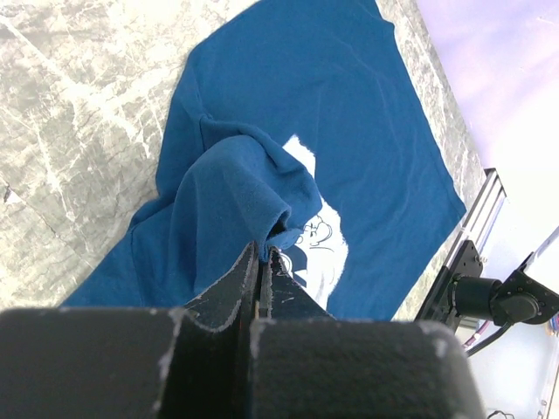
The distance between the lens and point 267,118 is 34 cm.
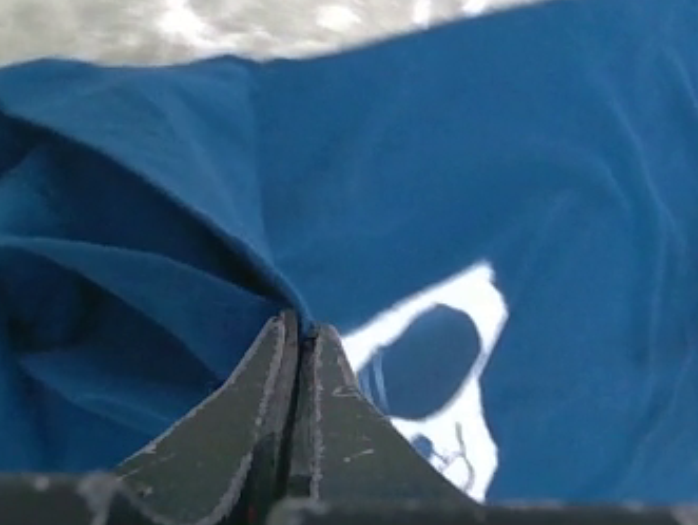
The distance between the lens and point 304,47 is 35 cm.
